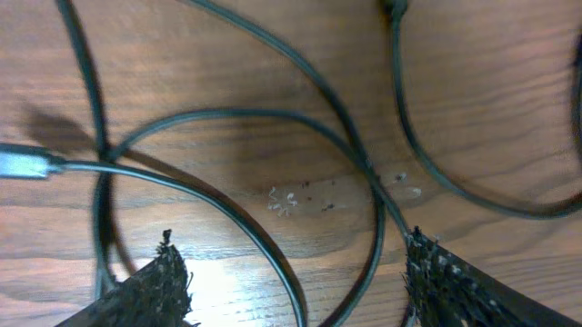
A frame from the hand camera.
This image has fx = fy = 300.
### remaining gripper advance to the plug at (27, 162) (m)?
0.050 metres

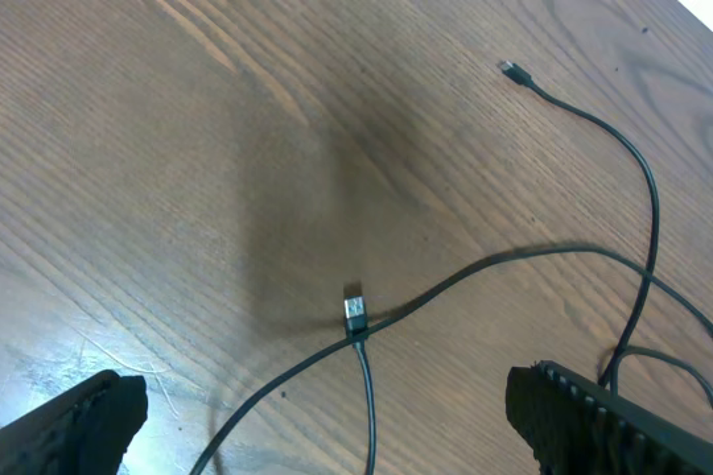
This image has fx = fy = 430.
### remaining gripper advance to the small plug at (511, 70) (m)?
0.307 metres

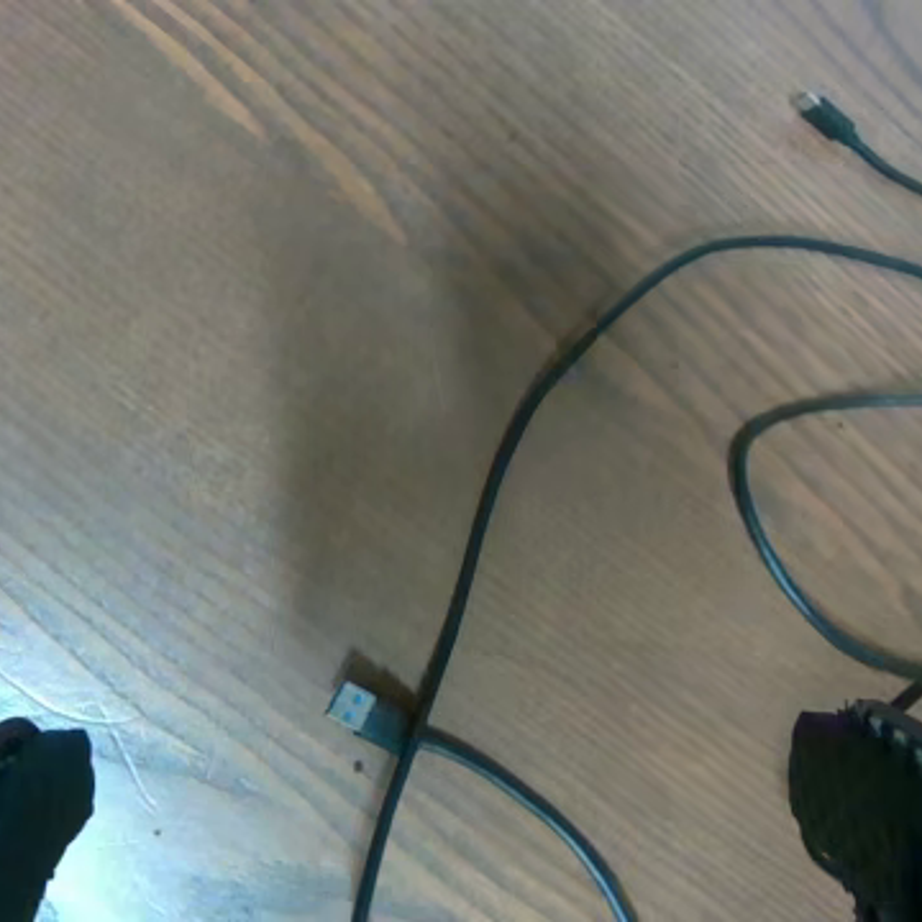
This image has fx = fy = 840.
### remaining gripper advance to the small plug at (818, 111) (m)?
0.316 metres

